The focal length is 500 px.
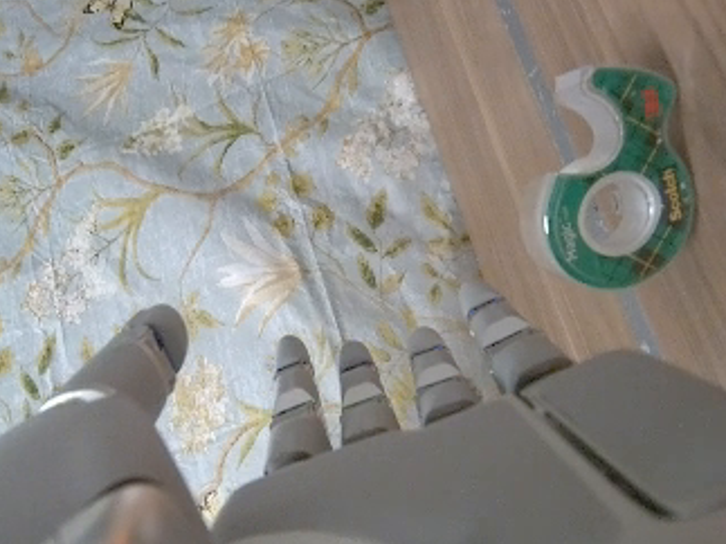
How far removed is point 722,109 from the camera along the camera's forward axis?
19.2cm

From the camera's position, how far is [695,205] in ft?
0.71

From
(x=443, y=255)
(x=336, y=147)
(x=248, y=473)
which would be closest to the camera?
(x=248, y=473)

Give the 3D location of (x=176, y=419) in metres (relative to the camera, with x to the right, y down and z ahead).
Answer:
(-0.208, 0.151, 0.522)

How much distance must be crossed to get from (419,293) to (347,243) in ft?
0.30

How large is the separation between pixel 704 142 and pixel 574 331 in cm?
18.2

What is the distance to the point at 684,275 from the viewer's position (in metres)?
0.24

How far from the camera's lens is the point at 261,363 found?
519 mm

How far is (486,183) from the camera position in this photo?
45.7cm

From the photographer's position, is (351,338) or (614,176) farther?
(351,338)

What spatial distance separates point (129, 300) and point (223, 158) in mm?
198

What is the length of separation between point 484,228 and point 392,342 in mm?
135

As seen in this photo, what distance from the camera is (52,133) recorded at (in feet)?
2.14

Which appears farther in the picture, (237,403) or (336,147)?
(336,147)

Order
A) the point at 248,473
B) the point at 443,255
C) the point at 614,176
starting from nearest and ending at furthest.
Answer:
1. the point at 614,176
2. the point at 248,473
3. the point at 443,255

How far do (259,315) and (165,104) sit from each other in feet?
1.03

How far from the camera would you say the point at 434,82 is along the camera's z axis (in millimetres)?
524

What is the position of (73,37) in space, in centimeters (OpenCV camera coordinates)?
(-43.2, -32.1, 70.7)

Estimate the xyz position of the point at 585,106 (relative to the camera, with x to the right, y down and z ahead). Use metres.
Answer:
(0.085, -0.059, 0.218)

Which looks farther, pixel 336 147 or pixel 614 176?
pixel 336 147

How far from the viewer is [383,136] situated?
1.985 feet

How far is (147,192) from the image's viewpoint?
600 millimetres

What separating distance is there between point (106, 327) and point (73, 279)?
3.17 inches
